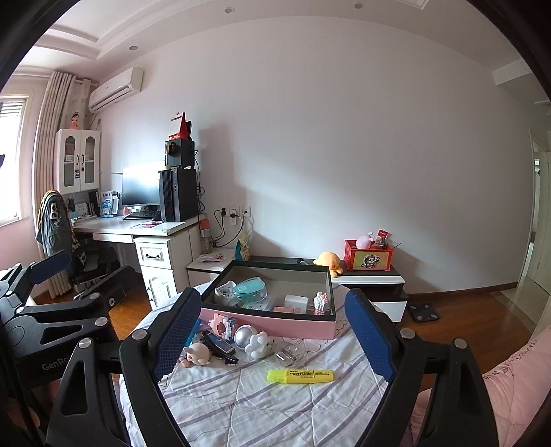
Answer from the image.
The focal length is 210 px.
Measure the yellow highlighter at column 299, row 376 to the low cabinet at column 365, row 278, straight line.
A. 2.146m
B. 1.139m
B. 1.139m
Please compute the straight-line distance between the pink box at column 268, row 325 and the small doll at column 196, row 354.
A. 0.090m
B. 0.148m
B. 0.148m
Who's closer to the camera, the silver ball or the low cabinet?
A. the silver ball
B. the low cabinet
A. the silver ball
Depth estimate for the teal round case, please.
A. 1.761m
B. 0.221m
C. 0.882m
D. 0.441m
D. 0.441m
